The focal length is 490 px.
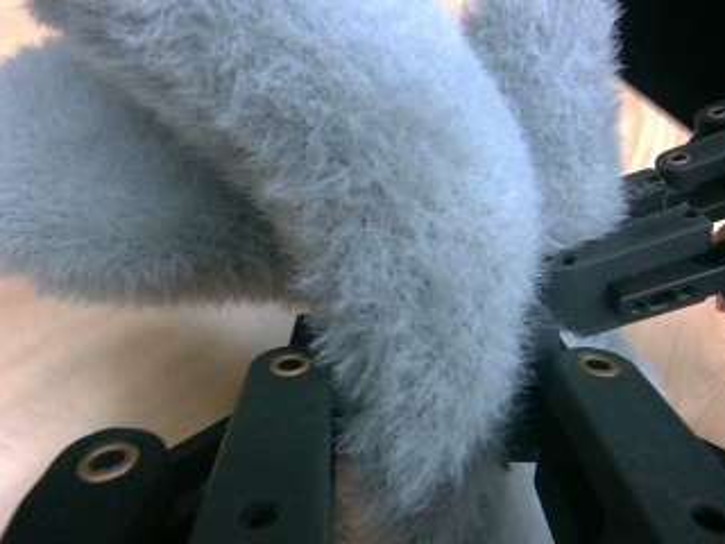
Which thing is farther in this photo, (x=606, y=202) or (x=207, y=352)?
(x=207, y=352)

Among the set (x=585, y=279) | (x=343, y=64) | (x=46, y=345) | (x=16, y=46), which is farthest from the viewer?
(x=16, y=46)

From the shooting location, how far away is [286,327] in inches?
7.74

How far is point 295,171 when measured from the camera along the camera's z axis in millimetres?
71

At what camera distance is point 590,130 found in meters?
0.10

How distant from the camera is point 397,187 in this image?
0.07 meters

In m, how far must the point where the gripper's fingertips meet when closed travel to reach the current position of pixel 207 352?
0.10

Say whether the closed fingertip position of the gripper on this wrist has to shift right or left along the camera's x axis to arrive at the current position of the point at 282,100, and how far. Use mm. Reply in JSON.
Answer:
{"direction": "left", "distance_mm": 22}

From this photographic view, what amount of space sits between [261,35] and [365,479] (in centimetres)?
6.6

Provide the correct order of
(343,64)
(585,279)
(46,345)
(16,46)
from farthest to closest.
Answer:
(16,46), (46,345), (585,279), (343,64)

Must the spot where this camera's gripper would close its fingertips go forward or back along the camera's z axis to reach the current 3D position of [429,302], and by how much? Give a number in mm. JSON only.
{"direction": "back", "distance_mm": 42}

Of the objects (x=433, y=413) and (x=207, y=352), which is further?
(x=207, y=352)

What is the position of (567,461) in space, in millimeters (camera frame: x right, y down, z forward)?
(28, 26, 67)

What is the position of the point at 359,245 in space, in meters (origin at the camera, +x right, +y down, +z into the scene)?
(0.000, -0.004, 0.071)

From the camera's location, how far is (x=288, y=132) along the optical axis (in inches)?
2.72

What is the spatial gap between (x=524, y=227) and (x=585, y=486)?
0.126 ft

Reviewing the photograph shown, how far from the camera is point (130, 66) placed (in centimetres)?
6.9

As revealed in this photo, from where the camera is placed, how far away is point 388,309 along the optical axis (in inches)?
2.82

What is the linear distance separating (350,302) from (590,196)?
5.8cm

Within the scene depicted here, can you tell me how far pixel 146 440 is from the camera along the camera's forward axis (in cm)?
6.3

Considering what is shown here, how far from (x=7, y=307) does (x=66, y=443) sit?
5.5 cm

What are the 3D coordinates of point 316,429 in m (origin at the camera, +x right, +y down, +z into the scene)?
(-0.006, 0.020, 0.063)

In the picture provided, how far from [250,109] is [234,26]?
1.1cm

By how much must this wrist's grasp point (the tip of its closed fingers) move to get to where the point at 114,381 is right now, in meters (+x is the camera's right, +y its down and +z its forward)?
(-0.097, 0.030, 0.056)

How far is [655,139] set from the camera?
347 millimetres

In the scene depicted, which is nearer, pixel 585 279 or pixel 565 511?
pixel 565 511

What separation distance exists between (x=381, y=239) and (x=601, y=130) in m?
0.06
